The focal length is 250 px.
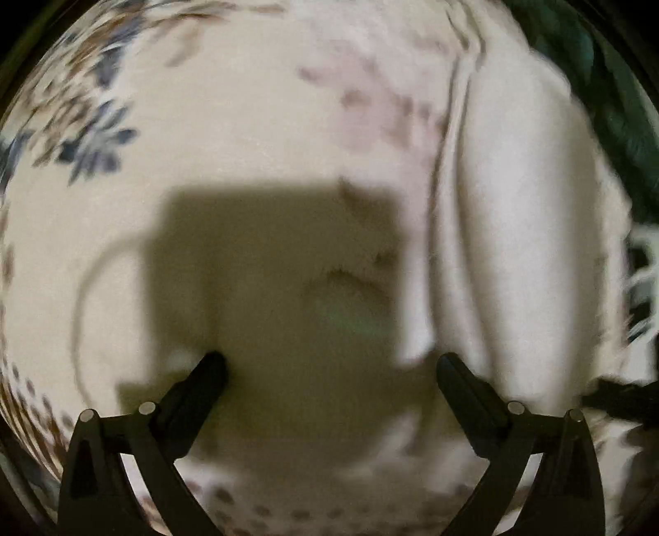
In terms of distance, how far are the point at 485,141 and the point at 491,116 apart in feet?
0.086

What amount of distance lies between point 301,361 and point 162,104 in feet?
0.437

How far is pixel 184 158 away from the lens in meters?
0.081

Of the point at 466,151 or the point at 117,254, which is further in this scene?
the point at 466,151

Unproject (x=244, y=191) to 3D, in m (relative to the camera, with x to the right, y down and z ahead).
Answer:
(-0.032, -0.034, 0.087)

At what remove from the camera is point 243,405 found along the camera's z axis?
0.083 m

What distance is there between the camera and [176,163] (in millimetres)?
80

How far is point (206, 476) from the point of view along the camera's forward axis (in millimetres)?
76

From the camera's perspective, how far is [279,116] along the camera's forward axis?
0.090 metres

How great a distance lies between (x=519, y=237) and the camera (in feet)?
0.294

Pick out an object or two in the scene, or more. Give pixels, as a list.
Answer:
- dark green blanket (606, 91)

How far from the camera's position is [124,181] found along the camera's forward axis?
7.3 centimetres

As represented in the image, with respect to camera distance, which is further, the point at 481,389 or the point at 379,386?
the point at 379,386

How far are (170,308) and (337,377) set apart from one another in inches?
2.68

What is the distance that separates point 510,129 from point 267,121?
132 mm

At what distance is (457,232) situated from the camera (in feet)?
0.309

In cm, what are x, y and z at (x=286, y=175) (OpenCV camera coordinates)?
(-1.7, -4.1, 9.1)
